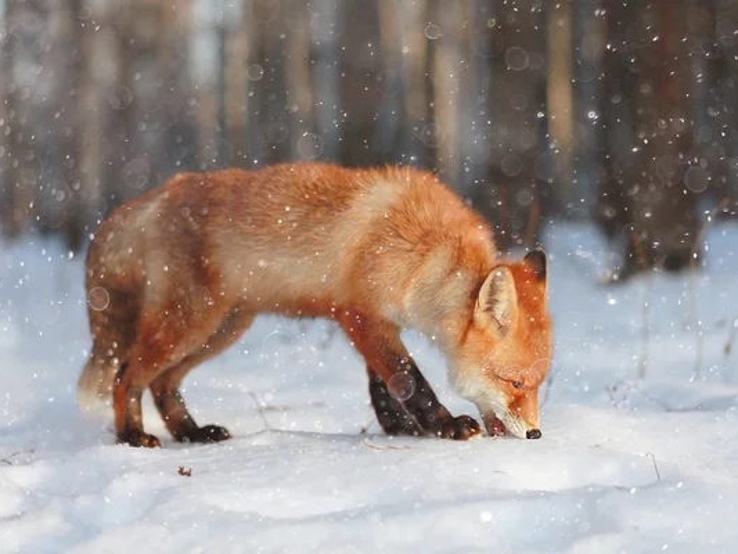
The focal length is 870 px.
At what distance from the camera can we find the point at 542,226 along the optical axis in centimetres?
1317

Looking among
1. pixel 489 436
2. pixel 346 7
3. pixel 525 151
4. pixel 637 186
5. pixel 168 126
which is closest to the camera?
pixel 489 436

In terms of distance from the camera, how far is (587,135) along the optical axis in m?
18.3

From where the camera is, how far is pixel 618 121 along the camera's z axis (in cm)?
1702

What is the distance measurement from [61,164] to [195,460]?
1785 cm

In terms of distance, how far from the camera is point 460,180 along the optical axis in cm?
1526

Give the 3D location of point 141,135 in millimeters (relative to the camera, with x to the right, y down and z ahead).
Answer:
(-6537, -4086, 25084)

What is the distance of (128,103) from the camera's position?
21064 mm

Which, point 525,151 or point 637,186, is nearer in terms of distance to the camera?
point 637,186

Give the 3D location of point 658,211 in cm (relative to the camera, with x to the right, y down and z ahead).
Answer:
(301, -68, 902)

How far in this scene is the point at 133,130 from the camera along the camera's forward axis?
2335 centimetres

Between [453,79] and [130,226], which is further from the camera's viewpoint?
[453,79]

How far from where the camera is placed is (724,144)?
54.4ft

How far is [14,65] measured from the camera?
20.3 m

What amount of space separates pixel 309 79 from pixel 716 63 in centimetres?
842

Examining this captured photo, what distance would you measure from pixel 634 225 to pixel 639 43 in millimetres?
2261

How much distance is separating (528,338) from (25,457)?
2338mm

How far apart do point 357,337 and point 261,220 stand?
855 mm

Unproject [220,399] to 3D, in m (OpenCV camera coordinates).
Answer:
(-0.97, 0.80, 5.71)

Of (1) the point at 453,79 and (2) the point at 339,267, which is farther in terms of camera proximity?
(1) the point at 453,79

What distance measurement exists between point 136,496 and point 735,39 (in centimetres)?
1690

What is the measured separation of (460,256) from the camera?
4275mm

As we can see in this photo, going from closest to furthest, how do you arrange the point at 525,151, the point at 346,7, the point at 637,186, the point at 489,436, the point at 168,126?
the point at 489,436, the point at 637,186, the point at 525,151, the point at 346,7, the point at 168,126
